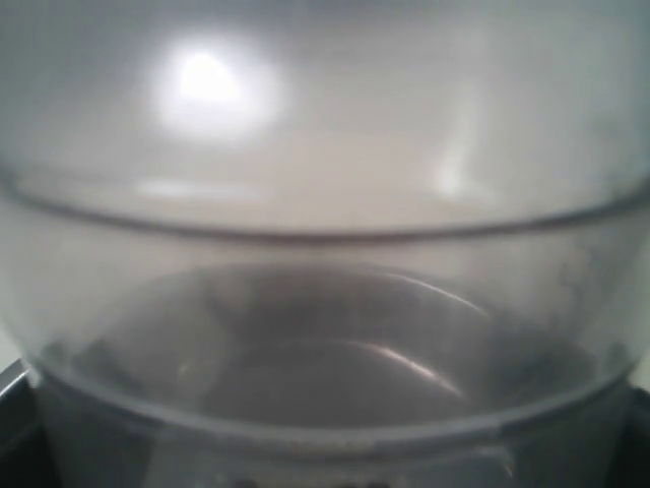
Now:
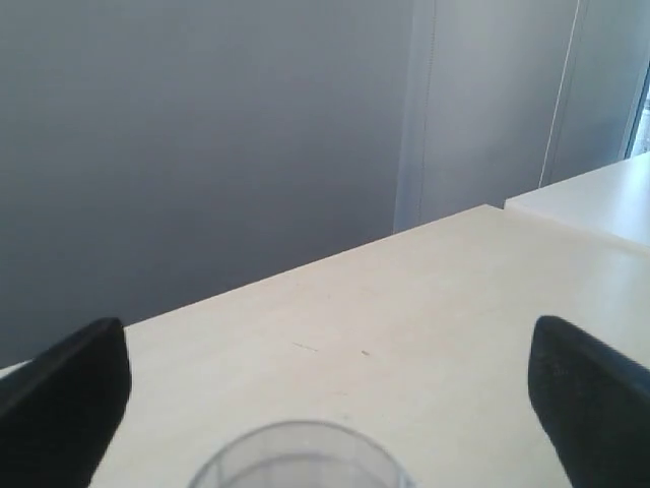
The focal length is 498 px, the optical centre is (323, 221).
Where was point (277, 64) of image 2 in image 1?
out of view
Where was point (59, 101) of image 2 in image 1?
out of view
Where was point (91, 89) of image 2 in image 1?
out of view
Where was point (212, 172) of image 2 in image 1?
out of view
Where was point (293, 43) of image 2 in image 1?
out of view
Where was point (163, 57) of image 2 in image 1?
out of view
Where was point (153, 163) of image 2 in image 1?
out of view
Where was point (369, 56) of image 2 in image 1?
out of view
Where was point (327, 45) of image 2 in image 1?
out of view
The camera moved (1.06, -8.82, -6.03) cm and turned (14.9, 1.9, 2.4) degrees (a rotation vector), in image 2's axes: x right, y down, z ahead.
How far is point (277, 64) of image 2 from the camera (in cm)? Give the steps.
Match in image 1: out of view, so can't triangulate
Estimated depth ≈ 87.8 cm
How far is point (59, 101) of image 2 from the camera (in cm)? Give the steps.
Match in image 1: out of view, so can't triangulate
Estimated depth ≈ 68.7 cm
